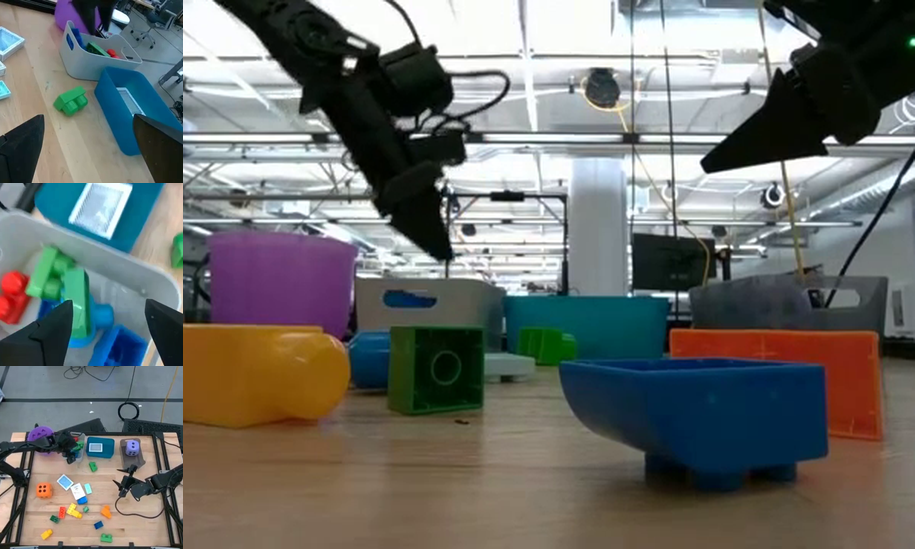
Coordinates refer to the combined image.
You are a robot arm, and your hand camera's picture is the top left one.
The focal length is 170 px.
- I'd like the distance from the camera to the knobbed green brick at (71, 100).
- Looks like 0.30 meters.
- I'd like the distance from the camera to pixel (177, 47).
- Looks like 4.24 meters.
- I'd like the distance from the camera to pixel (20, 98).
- Looks like 0.28 meters.
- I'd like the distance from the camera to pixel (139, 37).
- Looks like 3.87 meters.
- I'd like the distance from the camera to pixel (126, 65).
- Looks like 0.41 meters.
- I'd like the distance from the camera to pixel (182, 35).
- Looks like 4.52 meters.
